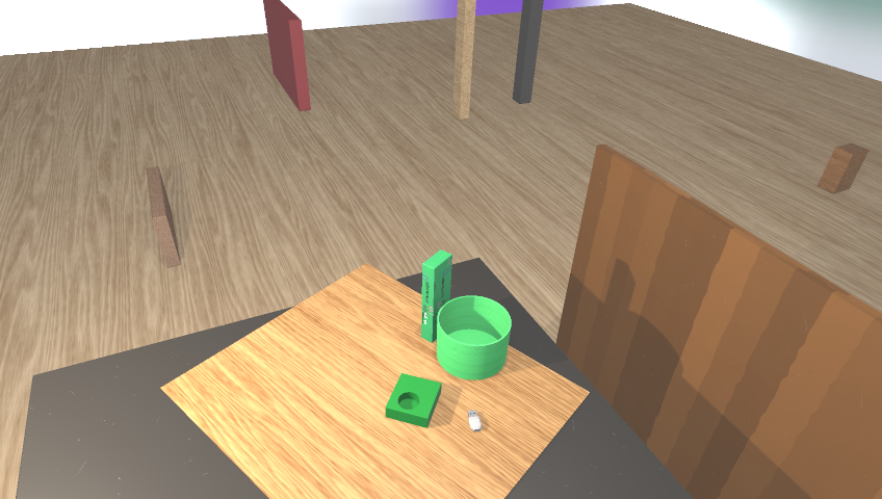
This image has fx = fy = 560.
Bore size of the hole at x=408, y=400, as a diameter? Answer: Approx. 30 millimetres
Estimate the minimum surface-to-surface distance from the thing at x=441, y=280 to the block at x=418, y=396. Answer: Approx. 91 millimetres
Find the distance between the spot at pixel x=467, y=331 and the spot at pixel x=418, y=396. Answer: Approx. 171 millimetres
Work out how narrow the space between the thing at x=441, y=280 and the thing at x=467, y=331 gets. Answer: Approx. 7 millimetres
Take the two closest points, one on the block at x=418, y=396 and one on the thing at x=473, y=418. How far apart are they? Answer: Approx. 46 millimetres
